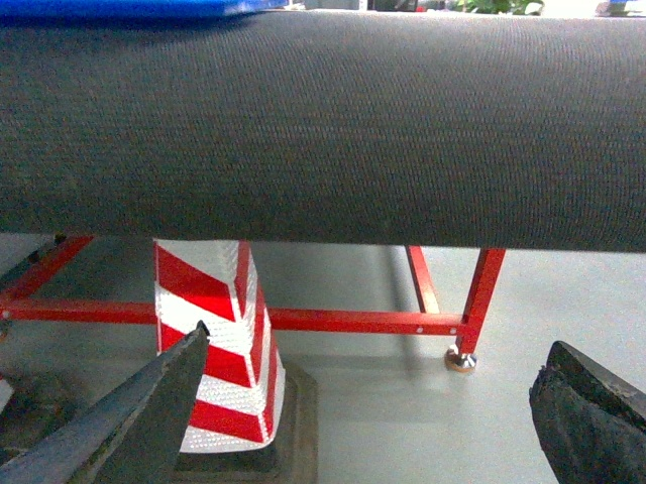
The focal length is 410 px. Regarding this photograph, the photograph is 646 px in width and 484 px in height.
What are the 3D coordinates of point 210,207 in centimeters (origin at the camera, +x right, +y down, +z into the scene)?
(-4.4, -1.6, 14.8)

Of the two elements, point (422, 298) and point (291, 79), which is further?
point (422, 298)

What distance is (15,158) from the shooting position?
14.0cm

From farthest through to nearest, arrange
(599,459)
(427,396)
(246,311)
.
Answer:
1. (427,396)
2. (246,311)
3. (599,459)

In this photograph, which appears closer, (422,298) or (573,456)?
(573,456)

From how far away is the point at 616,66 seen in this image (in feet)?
0.48

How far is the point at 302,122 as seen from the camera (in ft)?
0.45

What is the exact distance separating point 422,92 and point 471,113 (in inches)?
0.74

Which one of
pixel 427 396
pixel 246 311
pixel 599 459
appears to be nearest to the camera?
pixel 599 459

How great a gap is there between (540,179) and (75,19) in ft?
0.59

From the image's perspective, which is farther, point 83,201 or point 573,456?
point 83,201

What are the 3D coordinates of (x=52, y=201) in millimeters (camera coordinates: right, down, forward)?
(-101, -18, 147)

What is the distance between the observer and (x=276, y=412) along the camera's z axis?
2.539 feet

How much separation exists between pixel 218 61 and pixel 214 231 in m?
0.06

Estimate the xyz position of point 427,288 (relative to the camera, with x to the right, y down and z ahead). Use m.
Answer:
(0.264, 0.106, 1.098)

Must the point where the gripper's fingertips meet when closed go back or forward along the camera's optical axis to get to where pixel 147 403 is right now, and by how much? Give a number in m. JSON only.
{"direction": "back", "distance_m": 0.027}

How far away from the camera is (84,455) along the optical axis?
0.200 ft

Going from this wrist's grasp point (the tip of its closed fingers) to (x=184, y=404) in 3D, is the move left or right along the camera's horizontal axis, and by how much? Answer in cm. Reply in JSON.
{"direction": "left", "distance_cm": 4.2}

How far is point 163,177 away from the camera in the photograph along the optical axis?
14.2cm

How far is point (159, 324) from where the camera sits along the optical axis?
613 mm

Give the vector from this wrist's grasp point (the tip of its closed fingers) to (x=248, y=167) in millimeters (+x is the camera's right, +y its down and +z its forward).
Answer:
(-37, -52, 40)

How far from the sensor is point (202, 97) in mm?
137

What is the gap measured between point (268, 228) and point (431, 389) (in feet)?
3.11

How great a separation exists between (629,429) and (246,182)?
0.403 ft

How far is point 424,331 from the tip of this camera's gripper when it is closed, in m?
0.93

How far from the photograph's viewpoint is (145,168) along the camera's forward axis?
141mm

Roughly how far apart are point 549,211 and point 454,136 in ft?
0.15
